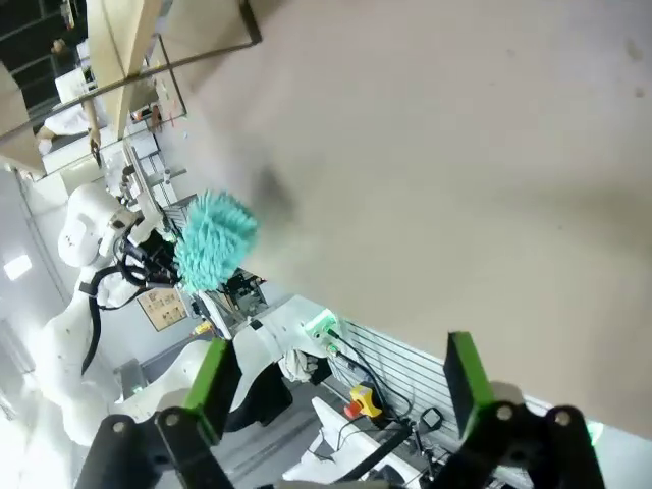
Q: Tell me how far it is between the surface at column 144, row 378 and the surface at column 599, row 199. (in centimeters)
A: 587cm
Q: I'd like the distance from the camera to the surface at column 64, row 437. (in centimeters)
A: 232cm
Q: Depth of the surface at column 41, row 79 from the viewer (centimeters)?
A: 379cm
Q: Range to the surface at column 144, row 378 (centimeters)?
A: 488cm
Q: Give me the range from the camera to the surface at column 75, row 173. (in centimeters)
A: 492cm
